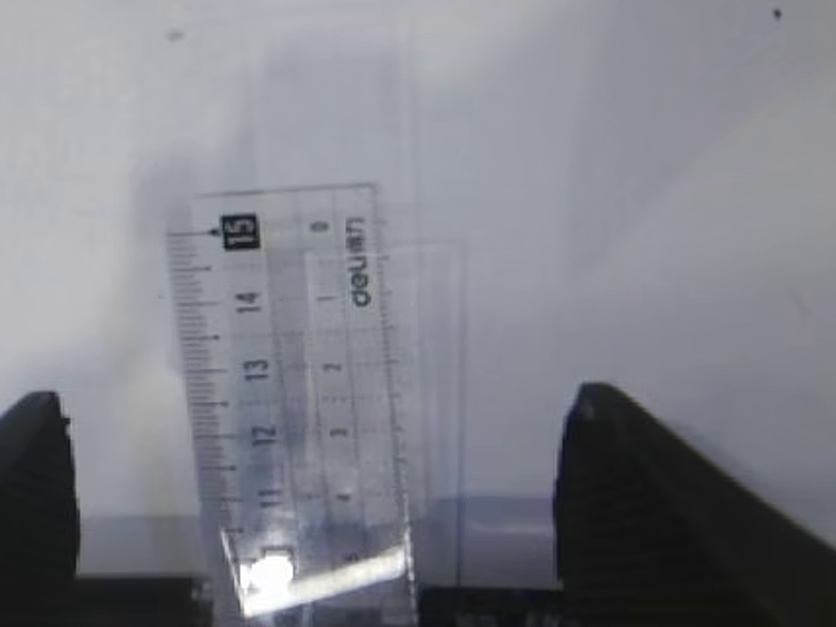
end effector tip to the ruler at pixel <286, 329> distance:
0.013 m
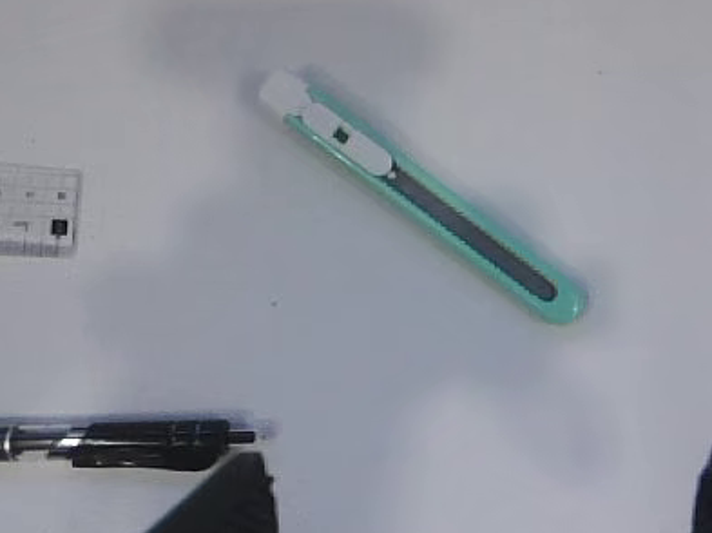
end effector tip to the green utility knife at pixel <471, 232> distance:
0.176 m
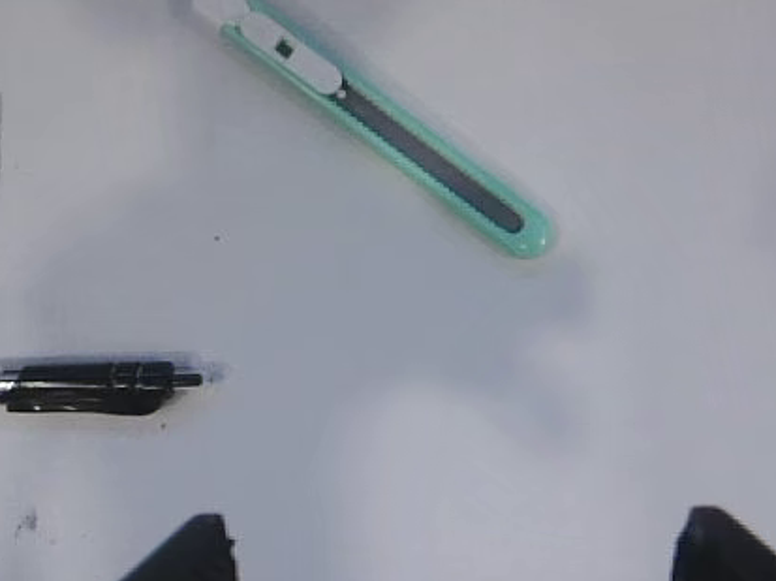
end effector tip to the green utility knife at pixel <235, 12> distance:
0.206 m
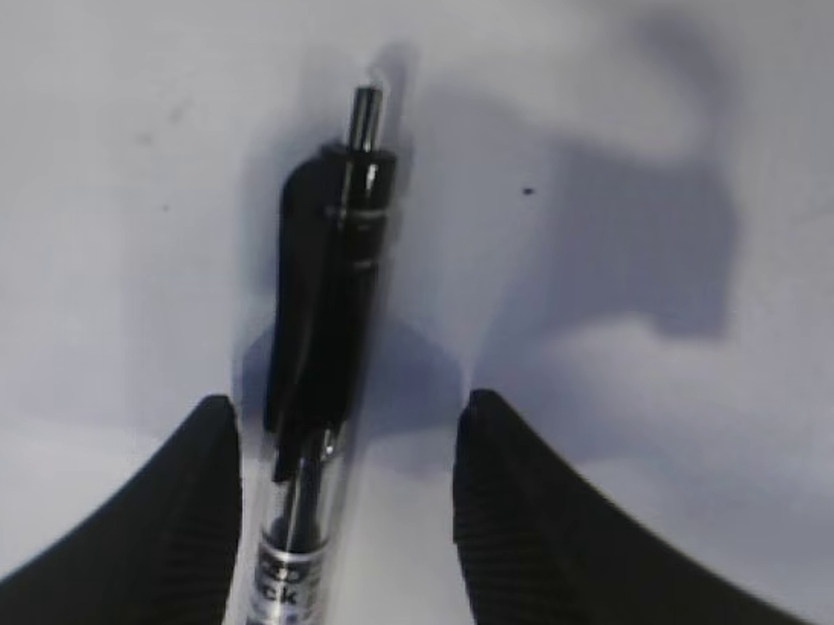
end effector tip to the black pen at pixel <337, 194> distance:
0.038 m
